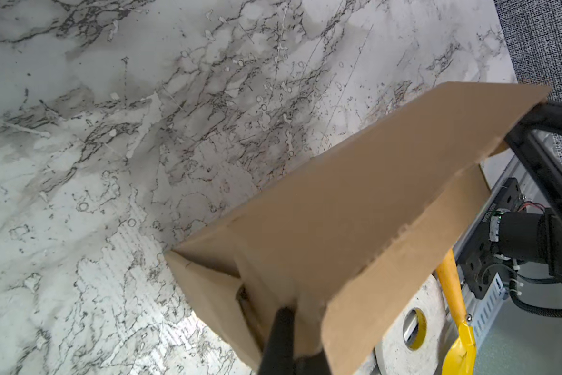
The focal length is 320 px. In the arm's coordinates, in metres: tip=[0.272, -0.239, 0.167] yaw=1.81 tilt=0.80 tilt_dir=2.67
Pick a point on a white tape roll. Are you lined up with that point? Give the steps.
White tape roll: pixel (409, 362)
Where the gripper would land if it went straight down: (158, 244)
Offset right in the picture ≈ 0.258 m
Offset up in the picture ≈ -0.139 m
Picture right, in the arm's axes = (cos(yaw), sin(yaw)) = (cos(1.81), sin(1.81)) = (-0.237, 0.972)
Picture up, in the arm's axes = (-sin(yaw), cos(yaw)) = (-0.972, -0.237)
Move = offset right × picture right + offset up × picture up = 0.258 × (-0.237, 0.972) + (-0.139) × (-0.972, -0.237) = (0.074, 0.284) m
Target = tip + move = (0.272, -0.239) + (0.074, 0.284) = (0.346, 0.045) m
Length of the move = √(0.074² + 0.284²) = 0.293 m
Lined up (within 0.02 m)? 0.293 ≥ 0.02, so no
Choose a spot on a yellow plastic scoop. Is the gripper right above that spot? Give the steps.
Yellow plastic scoop: pixel (463, 353)
Where the gripper would land if it went straight down: (158, 244)
Offset right in the picture ≈ 0.335 m
Offset up in the picture ≈ -0.145 m
Picture right, in the arm's axes = (cos(yaw), sin(yaw)) = (cos(1.81), sin(1.81)) = (-0.237, 0.972)
Picture up, in the arm's axes = (-sin(yaw), cos(yaw)) = (-0.972, -0.237)
Move = offset right × picture right + offset up × picture up = 0.335 × (-0.237, 0.972) + (-0.145) × (-0.972, -0.237) = (0.062, 0.360) m
Target = tip + move = (0.272, -0.239) + (0.062, 0.360) = (0.334, 0.121) m
Length of the move = √(0.062² + 0.360²) = 0.365 m
Lined up (within 0.02 m)? 0.365 ≥ 0.02, so no
